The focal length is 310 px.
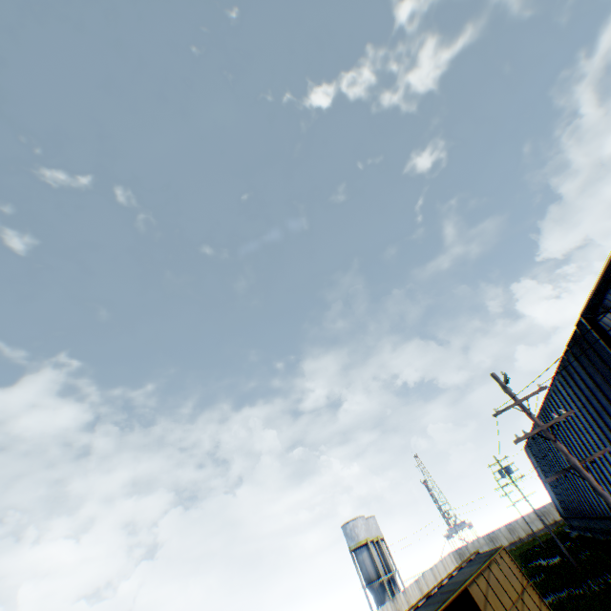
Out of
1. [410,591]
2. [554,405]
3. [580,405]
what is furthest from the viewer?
[410,591]

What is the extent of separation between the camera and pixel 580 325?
17953 mm

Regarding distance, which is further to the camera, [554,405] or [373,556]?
[373,556]

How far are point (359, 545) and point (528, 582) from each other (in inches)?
1446

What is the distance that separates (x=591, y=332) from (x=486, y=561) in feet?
43.9

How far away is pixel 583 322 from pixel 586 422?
1068cm

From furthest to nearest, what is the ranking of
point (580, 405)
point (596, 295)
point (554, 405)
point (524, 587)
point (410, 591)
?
point (410, 591)
point (554, 405)
point (580, 405)
point (596, 295)
point (524, 587)

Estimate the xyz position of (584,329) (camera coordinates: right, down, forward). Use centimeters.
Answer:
(1624, 142, 1777)

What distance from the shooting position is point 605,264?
60.2 ft

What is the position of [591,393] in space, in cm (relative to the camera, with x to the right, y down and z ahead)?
(1882, 581, 2011)

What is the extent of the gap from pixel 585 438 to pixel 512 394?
19.6 m

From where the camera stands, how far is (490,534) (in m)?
61.5

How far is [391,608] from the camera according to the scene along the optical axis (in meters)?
26.0

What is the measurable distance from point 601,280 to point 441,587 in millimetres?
19153

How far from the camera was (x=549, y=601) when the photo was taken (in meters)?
21.1

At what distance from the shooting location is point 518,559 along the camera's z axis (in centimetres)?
4291

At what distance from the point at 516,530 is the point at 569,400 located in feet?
181

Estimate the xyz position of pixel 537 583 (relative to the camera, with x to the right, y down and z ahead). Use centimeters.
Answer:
(2080, 2501, 2745)

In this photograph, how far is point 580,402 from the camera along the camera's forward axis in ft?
73.3

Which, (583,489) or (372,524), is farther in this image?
(372,524)

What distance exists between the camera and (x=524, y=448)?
51.3 metres

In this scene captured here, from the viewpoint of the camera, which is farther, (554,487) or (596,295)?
(554,487)

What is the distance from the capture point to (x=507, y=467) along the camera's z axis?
3028cm
